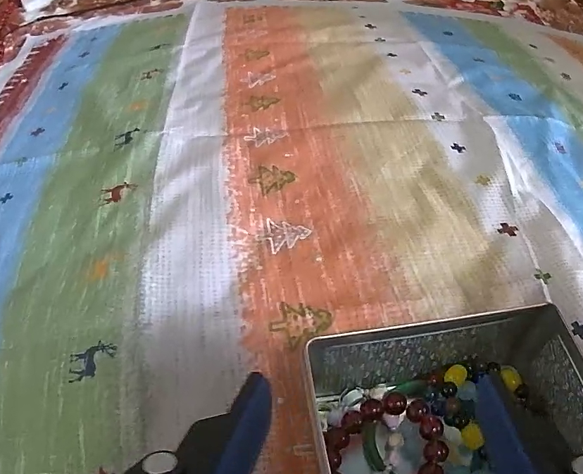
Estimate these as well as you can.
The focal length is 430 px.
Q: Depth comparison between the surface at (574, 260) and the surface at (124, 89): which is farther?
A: The surface at (124, 89)
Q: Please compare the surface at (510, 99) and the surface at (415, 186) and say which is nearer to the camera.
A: The surface at (415, 186)
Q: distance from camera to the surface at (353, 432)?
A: Around 22 cm
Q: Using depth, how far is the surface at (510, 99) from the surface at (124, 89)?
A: Around 49 cm
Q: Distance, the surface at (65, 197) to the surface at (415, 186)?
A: Around 32 cm
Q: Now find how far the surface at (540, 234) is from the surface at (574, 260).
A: Around 4 cm
